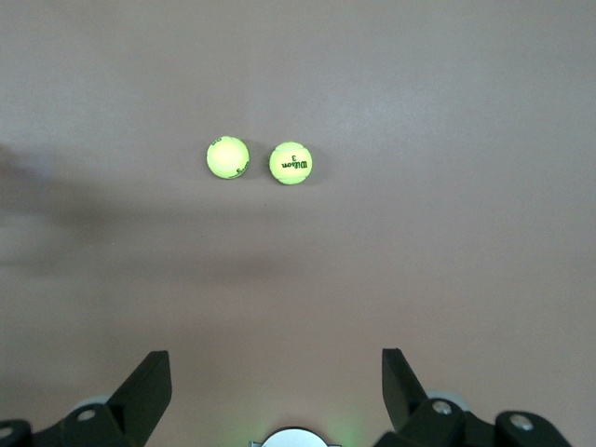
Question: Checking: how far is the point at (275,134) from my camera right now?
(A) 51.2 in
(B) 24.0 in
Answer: (B) 24.0 in

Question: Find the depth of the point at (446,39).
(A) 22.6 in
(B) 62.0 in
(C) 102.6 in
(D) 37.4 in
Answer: (A) 22.6 in

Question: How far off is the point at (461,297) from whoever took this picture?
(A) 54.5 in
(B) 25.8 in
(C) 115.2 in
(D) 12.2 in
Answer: (B) 25.8 in

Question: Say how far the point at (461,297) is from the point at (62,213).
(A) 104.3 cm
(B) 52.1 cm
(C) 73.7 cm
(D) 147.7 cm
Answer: (C) 73.7 cm

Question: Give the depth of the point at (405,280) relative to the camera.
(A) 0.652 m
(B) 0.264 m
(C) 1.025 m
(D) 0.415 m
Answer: (A) 0.652 m

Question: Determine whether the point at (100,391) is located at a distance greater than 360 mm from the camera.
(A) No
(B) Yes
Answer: (B) Yes

